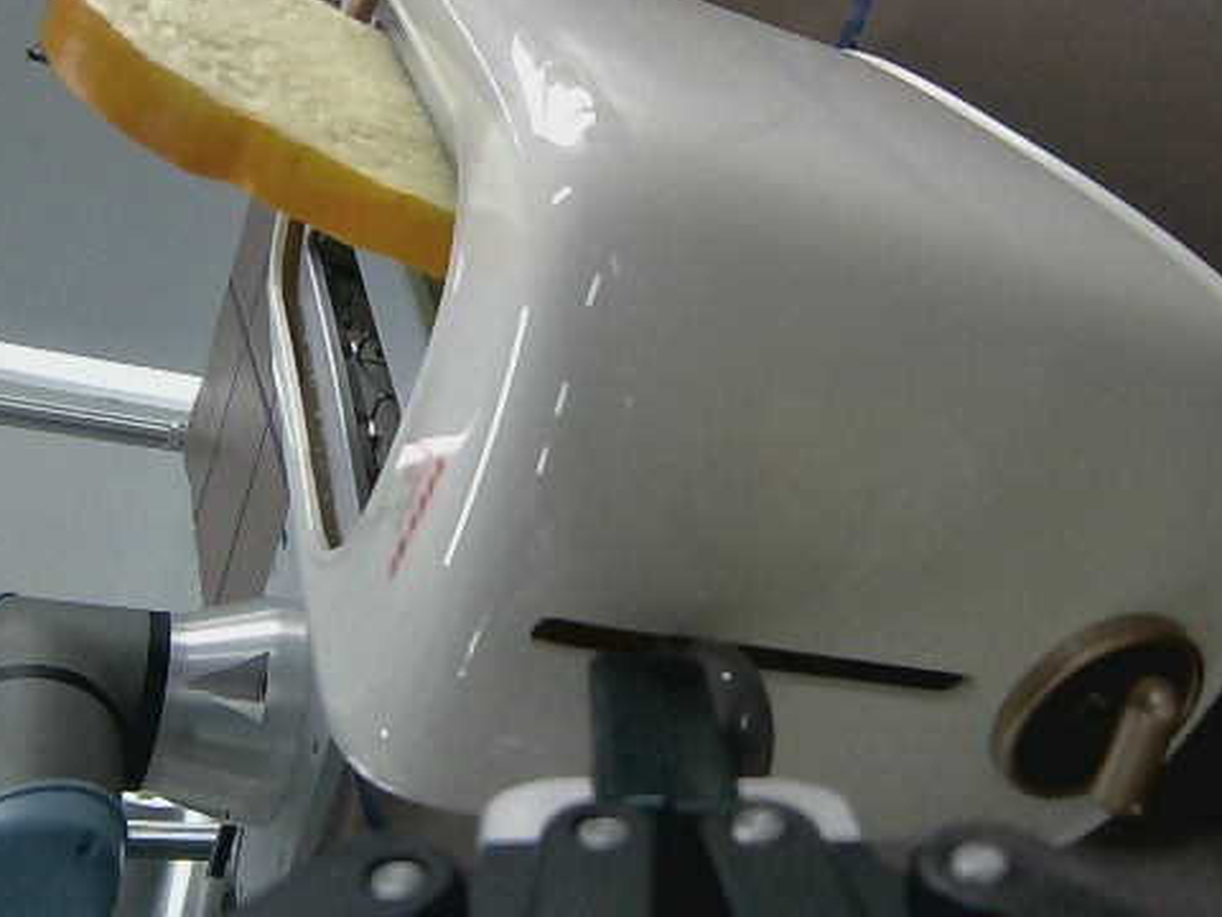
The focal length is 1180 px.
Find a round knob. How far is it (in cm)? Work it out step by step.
Pixel: (1088, 717)
Opposite edges: (1048, 797), (1146, 616)
Apparent size = sqrt((1146 - 1048)^2 + (797 - 616)^2) = 206 px
Physical size ≈ 3.7 cm
Distance from the camera = focal length * physical size / apparent size = 1180 * 3.7 / 206 = 21.2 cm
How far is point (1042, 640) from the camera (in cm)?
19.2
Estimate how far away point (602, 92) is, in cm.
18.2
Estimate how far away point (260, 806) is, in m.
0.758
